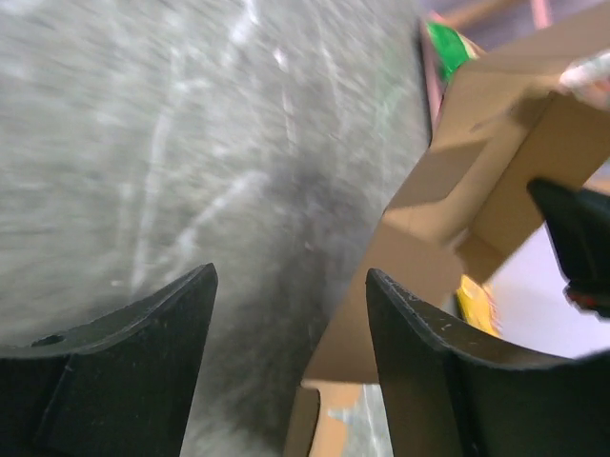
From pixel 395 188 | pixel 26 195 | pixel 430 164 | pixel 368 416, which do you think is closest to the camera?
pixel 26 195

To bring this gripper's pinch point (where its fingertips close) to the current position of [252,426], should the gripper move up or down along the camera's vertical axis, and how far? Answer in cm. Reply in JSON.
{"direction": "down", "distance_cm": 10.9}

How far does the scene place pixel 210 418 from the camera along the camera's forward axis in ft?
0.70

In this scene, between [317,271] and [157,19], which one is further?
[317,271]

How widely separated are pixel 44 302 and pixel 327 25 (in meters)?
0.37

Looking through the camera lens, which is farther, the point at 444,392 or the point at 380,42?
the point at 380,42

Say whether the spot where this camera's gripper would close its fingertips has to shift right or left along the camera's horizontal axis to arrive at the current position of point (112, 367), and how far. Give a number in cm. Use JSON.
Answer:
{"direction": "left", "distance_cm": 3.2}

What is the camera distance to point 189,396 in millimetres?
120

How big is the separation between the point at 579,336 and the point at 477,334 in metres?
0.83

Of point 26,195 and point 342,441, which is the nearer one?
point 26,195

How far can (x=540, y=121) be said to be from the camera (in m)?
0.24

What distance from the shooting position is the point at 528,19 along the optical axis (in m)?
0.76

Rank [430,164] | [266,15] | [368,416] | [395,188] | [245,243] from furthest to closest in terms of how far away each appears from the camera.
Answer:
1. [395,188]
2. [368,416]
3. [266,15]
4. [245,243]
5. [430,164]

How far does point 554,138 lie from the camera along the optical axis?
23.8cm

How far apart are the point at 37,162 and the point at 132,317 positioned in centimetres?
11.1

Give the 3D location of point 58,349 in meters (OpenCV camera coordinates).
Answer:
(-0.045, 0.022, 0.067)

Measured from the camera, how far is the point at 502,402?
51 millimetres

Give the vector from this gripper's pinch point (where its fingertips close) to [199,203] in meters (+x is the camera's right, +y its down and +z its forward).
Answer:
(-0.057, -0.035, 0.078)

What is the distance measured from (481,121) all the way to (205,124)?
16.6 cm

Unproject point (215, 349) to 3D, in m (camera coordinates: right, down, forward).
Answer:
(-0.053, 0.072, 0.224)

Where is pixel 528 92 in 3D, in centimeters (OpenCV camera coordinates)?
(12.6, -7.8, 20.7)

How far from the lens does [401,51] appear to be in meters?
0.59

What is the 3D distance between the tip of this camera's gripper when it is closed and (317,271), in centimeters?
17.4

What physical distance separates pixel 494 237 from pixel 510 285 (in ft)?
1.75

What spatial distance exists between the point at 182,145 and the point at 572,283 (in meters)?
0.28

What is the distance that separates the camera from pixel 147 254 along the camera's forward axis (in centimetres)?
19.6

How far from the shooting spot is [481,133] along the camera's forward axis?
219mm
